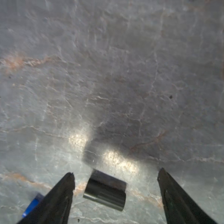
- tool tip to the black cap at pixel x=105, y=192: 0.025m
